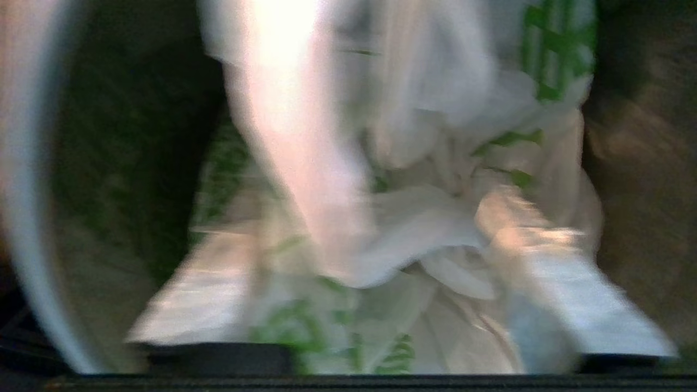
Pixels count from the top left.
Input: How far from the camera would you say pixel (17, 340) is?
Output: 30.2 cm.
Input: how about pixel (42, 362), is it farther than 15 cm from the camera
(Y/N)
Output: Y.
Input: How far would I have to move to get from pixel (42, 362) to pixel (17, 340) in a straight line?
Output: 3.2 cm.
